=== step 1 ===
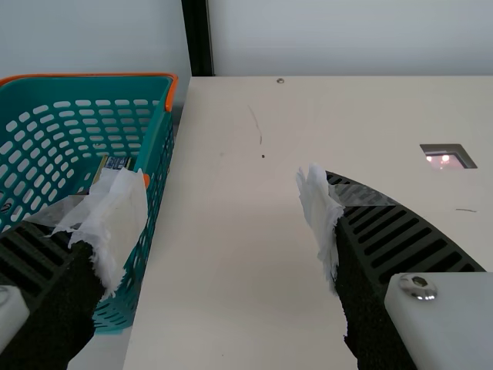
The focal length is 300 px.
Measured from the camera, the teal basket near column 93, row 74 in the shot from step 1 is 48.3 cm away.
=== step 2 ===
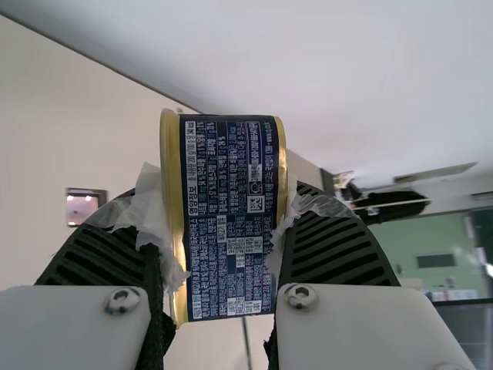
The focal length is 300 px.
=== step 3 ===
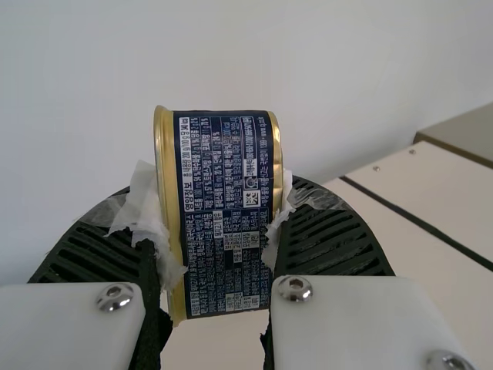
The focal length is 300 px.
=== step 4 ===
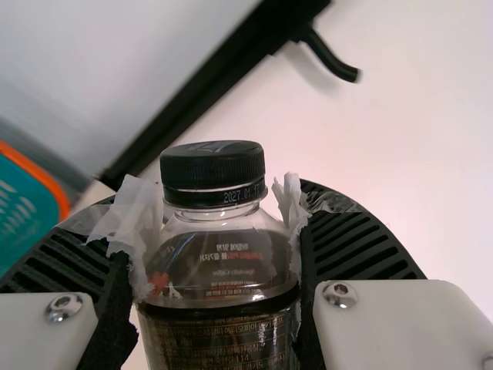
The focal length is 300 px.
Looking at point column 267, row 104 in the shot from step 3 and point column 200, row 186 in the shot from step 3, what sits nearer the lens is point column 200, row 186 in the shot from step 3.
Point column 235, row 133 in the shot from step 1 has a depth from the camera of 45.2 cm.
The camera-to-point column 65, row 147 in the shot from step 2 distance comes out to 38.7 cm.
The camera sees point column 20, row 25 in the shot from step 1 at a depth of 55.1 cm.
